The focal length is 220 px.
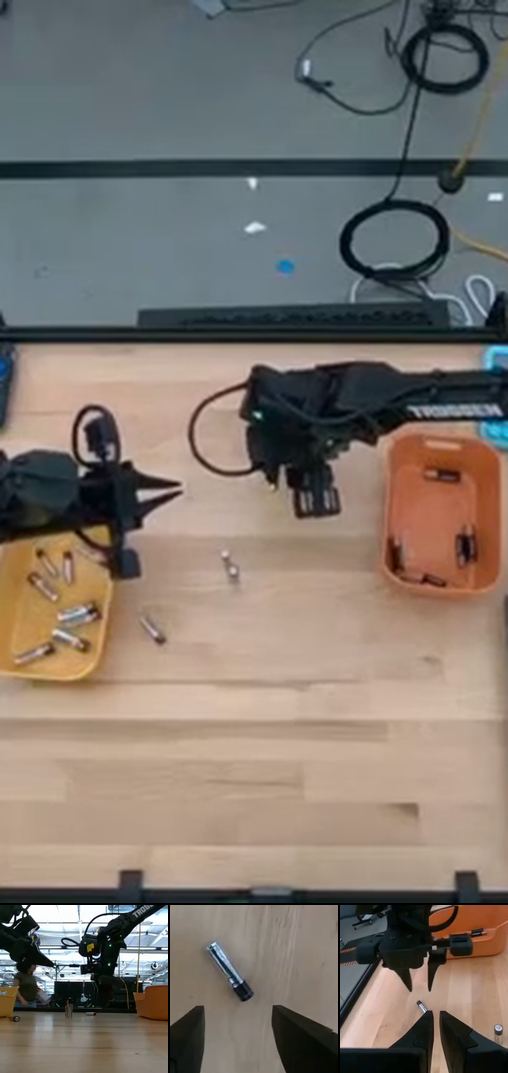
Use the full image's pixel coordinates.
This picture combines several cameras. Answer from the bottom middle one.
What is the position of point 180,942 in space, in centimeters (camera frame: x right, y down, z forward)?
(-4.4, -2.7, 12.4)

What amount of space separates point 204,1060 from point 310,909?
122 millimetres

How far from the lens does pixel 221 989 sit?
0.453 feet

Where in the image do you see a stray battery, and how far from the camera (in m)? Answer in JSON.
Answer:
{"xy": [230, 981], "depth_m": 0.138}

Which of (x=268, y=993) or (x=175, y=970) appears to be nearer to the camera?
(x=175, y=970)

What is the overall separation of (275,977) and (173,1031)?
0.294ft

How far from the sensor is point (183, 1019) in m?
0.09

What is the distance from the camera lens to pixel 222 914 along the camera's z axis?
0.13 metres

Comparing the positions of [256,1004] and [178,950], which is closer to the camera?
[178,950]

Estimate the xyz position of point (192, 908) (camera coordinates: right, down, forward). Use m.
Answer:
(-0.036, -0.047, 0.123)

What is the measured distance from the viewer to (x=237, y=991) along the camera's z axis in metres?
0.14

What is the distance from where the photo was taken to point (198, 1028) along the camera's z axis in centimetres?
8.7

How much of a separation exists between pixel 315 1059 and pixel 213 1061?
9.0 cm

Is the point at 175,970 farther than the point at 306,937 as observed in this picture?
No

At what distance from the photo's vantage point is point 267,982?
149 mm

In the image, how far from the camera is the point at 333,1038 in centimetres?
7.9

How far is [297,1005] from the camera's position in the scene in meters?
0.16

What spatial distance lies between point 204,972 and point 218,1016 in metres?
0.03
